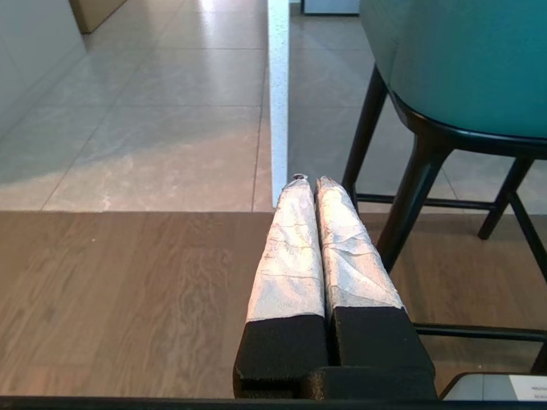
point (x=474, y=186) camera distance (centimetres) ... 112.8
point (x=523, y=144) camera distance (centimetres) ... 35.6
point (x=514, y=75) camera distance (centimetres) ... 30.0
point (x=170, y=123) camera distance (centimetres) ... 139.4
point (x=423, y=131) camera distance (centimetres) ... 39.1
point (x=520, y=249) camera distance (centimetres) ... 95.0
